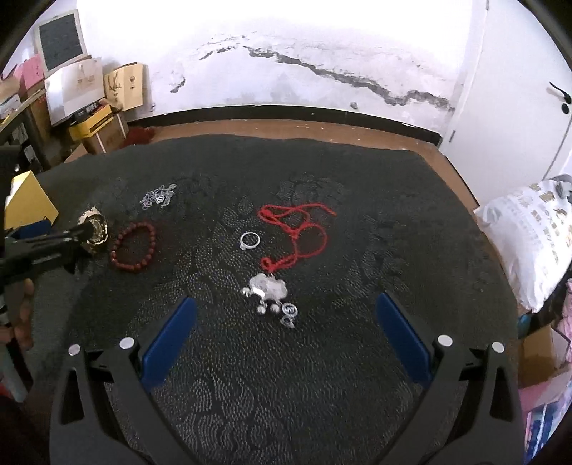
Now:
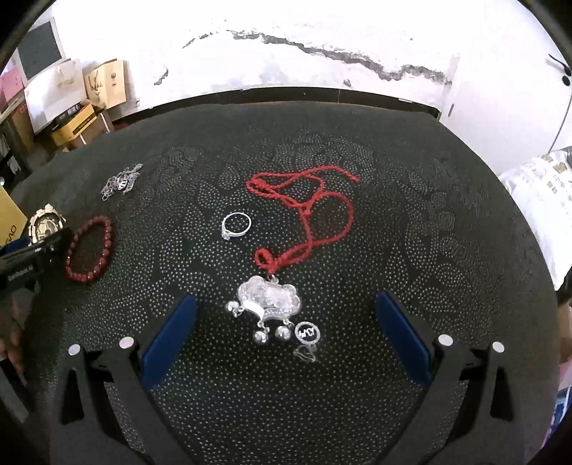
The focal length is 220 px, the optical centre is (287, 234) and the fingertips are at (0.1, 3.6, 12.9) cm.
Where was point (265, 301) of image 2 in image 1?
[266, 288]
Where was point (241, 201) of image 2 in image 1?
[253, 224]
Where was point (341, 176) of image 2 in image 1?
[323, 211]
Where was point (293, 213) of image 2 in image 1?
[287, 235]
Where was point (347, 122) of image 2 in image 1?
[336, 163]
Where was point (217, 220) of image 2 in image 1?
[237, 236]
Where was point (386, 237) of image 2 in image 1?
[349, 255]
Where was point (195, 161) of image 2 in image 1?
[219, 188]
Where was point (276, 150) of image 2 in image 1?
[280, 186]
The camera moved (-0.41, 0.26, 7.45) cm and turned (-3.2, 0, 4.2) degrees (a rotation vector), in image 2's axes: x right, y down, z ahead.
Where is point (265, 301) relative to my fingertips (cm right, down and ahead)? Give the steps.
Match in image 1: (266, 288)
Lens distortion: small
Corrected for the turn = (266, 288) rotated by (3.2, 0, -4.2) degrees = (270, 277)
Disparity in y = 277 - 301 = -24 px
Pixels from centre = 277 - 234 = 43 px
Depth = (focal length × move down - pixels from centre × move ahead) / disparity = (220 × 0.26 - 43 × 7.45) / (-24) = (57.2 - 320.35) / (-24) = -263.15 / (-24) = 11.0 cm
Right of the camera = (x - centre x) × depth / focal length = (265 - 287) × 11.0 / 220 = -1.1 cm
Down from the camera = (y - centre y) × depth / focal length = (301 - 234) × 11.0 / 220 = 3.4 cm
Offset = (right, down, depth) - fingertips = (-1.1, 3.4, 11.0) - (0.1, 3.6, 12.9) = (-1.2, -0.2, -1.9) cm
Is that point where the fingertips would close? yes
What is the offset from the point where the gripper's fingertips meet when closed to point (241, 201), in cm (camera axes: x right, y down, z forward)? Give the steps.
Match in image 1: (253, 224)
Lens distortion: small
Corrected for the turn = (253, 224) rotated by (3.2, 0, -4.2) degrees = (252, 214)
Disparity in y = 214 - 201 = 13 px
Pixels from centre = 214 - 234 = -20 px
Depth = (focal length × move down - pixels from centre × move ahead) / disparity = (220 × 0.26 - (-20) × 7.45) / 13 = (57.2 - (-149)) / 13 = 206.2 / 13 = 15.9 cm
Right of the camera ≈ -3.4 cm
Down from the camera ≈ -2.5 cm
Offset = (right, down, depth) - fingertips = (-3.4, -2.5, 15.9) - (0.1, 3.6, 12.9) = (-3.5, -6.1, 3.0) cm
Is that point where the fingertips would close? no
